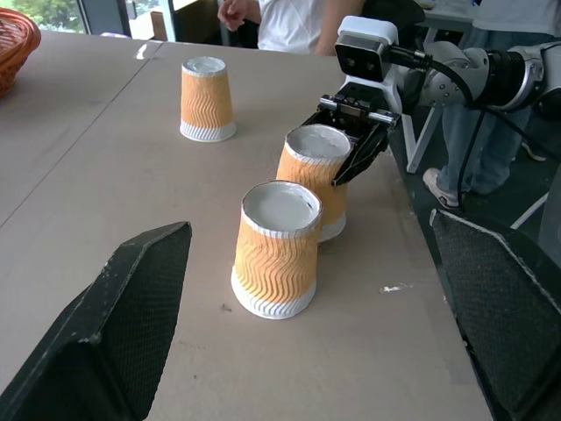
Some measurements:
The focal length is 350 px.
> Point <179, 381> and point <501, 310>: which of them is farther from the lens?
point <179, 381>
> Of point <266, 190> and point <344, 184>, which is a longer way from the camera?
point <344, 184>
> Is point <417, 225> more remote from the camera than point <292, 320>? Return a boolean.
true
